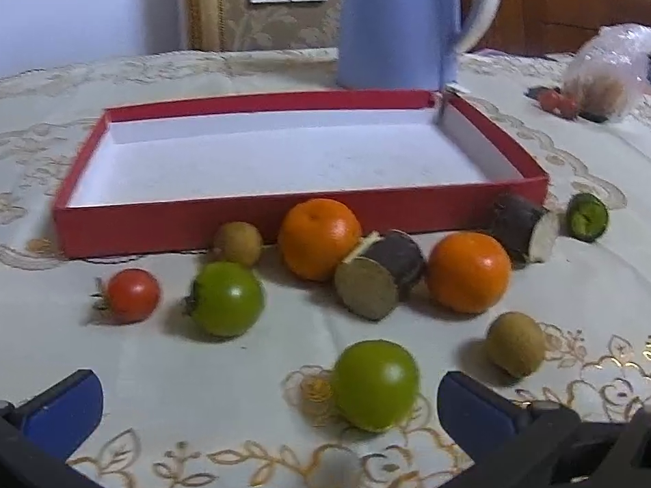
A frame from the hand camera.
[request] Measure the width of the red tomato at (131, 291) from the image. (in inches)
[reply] The breadth of the red tomato at (131, 291) is about 1.0 inches.
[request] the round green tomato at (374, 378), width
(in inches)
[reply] The breadth of the round green tomato at (374, 378) is about 1.3 inches.
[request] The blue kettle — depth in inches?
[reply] The range from the camera to the blue kettle is 19.8 inches.
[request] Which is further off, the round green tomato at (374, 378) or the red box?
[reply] Between the round green tomato at (374, 378) and the red box, the greater distance from the camera belongs to the red box.
